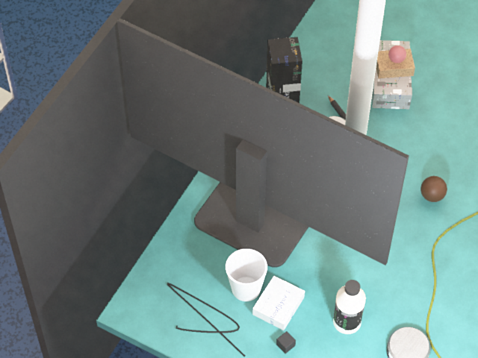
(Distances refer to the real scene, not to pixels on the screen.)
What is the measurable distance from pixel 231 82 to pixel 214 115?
0.14 meters

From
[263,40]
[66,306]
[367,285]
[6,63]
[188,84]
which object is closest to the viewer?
[188,84]

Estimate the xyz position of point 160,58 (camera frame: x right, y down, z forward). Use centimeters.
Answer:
(-15.1, -23.1, 241.3)

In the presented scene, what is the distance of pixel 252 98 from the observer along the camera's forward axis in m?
2.34

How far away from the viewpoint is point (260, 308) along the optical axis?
8.348 feet

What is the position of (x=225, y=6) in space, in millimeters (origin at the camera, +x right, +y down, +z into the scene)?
(-32, -403, 2946)

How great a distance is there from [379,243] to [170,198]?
32.39 inches

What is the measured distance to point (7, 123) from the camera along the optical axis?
3.66m

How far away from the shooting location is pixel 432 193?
8.794 feet

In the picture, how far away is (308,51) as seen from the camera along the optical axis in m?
2.95

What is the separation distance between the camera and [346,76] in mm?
2911

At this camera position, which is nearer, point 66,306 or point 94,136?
point 94,136

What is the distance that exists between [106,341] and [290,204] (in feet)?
2.75

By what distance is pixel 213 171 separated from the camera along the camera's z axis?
8.632ft

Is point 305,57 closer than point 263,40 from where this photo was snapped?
Yes

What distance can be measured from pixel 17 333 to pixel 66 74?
113.7cm

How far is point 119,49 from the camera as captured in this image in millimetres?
2490
